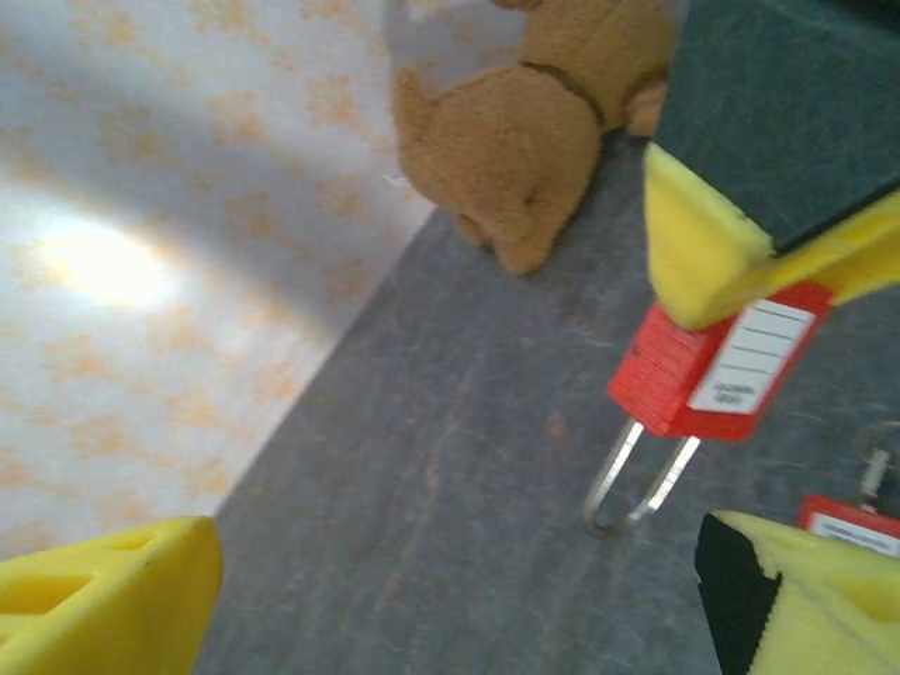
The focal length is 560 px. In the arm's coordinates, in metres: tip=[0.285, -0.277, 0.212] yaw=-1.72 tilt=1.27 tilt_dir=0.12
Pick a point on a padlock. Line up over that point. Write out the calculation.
Padlock: pixel (710, 369)
Where the gripper would land: below the picture
Gap right in the picture ≈ 0.040 m
Gap up in the picture ≈ 0.043 m
Picture right, in the arm's axes = (cos(yaw), sin(yaw)) = (cos(-1.72), sin(-1.72)) = (-0.149, -0.989)
Picture up, in the arm's axes = (-sin(yaw), cos(yaw)) = (0.989, -0.149)
Move = gap right · picture right + gap up · picture up = 0.040 · (-0.149, -0.989) + 0.043 · (0.989, -0.149) = (0.037, -0.046) m
Goal = tip + move = (0.285, -0.277) + (0.037, -0.046) = (0.322, -0.323) m
Length of the move = √(0.037² + (-0.046)²) = 0.059 m
Already lined up (within 0.02 m)? 0.059 ≥ 0.02, so no
